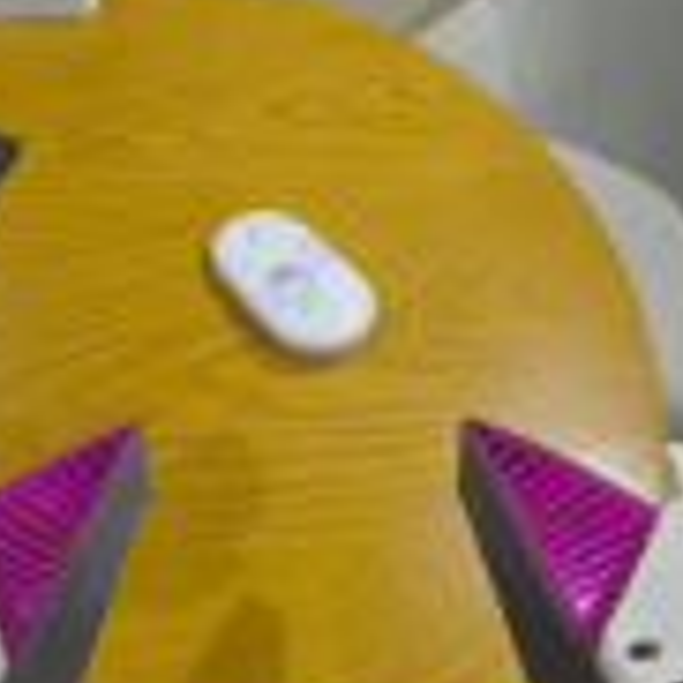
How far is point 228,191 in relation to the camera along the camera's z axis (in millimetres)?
405

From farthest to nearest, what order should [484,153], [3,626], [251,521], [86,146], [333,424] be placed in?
[484,153]
[86,146]
[333,424]
[251,521]
[3,626]

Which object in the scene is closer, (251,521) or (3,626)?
(3,626)

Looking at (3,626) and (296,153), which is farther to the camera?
(296,153)

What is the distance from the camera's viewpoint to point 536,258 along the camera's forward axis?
0.406m

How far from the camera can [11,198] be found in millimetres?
378

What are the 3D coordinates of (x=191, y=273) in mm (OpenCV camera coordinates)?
(-85, -37, 365)

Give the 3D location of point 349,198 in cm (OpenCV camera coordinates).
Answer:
(0.5, -9.1, 41.6)

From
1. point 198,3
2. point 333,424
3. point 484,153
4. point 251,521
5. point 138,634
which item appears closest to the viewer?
point 138,634

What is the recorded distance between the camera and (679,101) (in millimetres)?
909

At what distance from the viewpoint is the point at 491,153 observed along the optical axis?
1.510 ft

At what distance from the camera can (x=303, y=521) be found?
296mm

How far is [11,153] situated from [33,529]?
369mm

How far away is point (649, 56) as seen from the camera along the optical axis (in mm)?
894

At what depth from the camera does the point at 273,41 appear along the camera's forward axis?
514mm

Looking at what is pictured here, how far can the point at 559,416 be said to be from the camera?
13.49 inches

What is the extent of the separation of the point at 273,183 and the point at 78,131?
14.9 centimetres

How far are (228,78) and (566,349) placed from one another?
0.321 meters

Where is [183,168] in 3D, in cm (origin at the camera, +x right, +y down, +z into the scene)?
(-10.4, -11.1, 41.1)

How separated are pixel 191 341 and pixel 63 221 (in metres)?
0.120

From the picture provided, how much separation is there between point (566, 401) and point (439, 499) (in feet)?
0.311

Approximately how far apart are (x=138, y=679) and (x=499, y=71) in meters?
0.911

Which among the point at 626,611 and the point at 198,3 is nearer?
the point at 626,611
